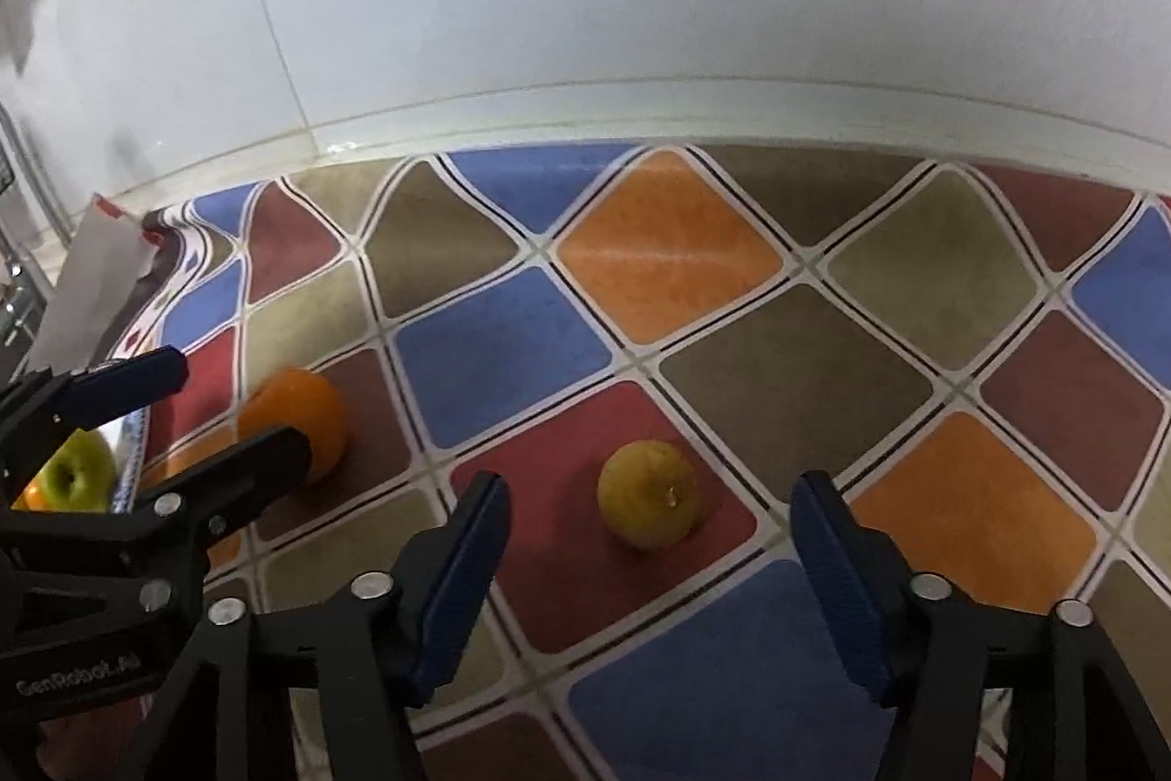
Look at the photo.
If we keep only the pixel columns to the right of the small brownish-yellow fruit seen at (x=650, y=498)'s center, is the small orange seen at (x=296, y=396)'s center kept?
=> No
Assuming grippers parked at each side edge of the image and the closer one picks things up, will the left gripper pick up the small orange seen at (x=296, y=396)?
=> Yes
